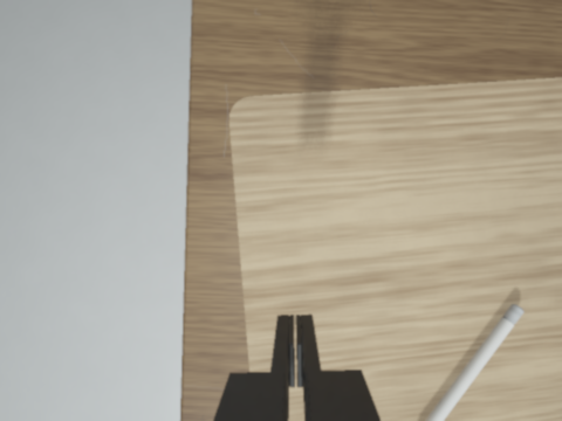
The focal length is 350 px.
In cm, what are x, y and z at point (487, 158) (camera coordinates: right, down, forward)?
(12.4, -3.1, 20.4)

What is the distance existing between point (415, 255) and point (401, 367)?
67 mm

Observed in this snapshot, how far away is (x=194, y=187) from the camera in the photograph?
204 millimetres

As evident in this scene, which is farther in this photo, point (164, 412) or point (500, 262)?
point (164, 412)

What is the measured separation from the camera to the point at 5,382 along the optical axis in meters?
1.00

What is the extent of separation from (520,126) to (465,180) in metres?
0.05

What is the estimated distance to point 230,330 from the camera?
0.20 m

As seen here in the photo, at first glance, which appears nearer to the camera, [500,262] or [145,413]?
[500,262]

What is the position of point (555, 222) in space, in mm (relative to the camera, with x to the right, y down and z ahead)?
(167, 7, 205)

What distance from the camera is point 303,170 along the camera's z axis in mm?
204

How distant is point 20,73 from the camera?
0.99 meters

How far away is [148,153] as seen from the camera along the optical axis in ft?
3.27

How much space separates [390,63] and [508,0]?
0.08 metres

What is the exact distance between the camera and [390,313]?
0.20 meters

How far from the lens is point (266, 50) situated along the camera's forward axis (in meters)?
0.20

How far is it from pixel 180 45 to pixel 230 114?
3.029 feet

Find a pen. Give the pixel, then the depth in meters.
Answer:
[475,364], 0.199 meters
